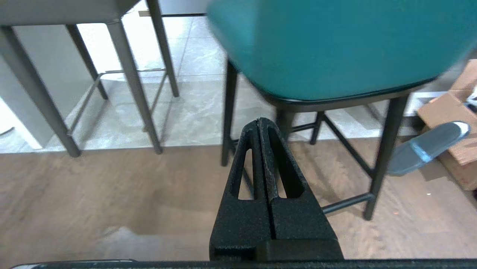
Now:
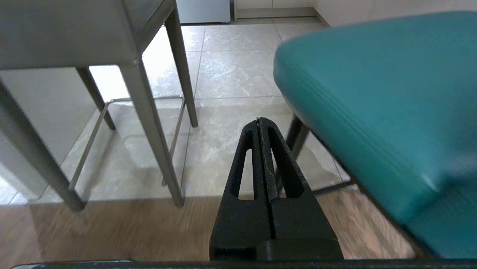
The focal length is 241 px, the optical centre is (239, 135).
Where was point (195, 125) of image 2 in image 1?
[176, 95]
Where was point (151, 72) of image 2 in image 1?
[143, 58]
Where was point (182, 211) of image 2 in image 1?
[160, 156]
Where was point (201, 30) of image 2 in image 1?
[189, 21]
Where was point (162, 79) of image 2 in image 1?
[151, 61]
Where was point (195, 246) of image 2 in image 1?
[169, 180]
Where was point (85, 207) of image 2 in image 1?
[81, 154]
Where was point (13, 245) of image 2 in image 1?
[24, 179]
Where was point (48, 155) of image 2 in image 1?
[51, 103]
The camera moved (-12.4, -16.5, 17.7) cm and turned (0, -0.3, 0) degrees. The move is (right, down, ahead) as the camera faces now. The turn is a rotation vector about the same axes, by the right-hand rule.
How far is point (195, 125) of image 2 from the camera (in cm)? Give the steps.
Same point in image 1: (176, 95)
Lens distortion: small
Corrected for the turn = (176, 95) rotated by (0, 0.3, 0) degrees = (177, 95)
Disparity in y = 95 − 125 = -30 px
Pixels from centre = 95 − 135 = -40 px
Depth = (focal length × move down − pixels from centre × move ahead) ÷ disparity = (241 × (-16.5) − (-40) × 17.7) ÷ (-30) = (-3976.5 − (-708)) ÷ (-30) = -3268.5 ÷ (-30) = 109.0 cm
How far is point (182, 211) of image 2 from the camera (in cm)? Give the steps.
Same point in image 1: (160, 156)
Lens distortion: small
Corrected for the turn = (160, 156) rotated by (0, 0.3, 0) degrees = (161, 156)
Disparity in y = 156 − 211 = -55 px
Pixels from centre = 156 − 135 = 21 px
Depth = (focal length × move down − pixels from centre × move ahead) ÷ disparity = (241 × (-16.5) − 21 × 17.7) ÷ (-55) = (-3976.5 − 371.7) ÷ (-55) = -4348.2 ÷ (-55) = 79.1 cm
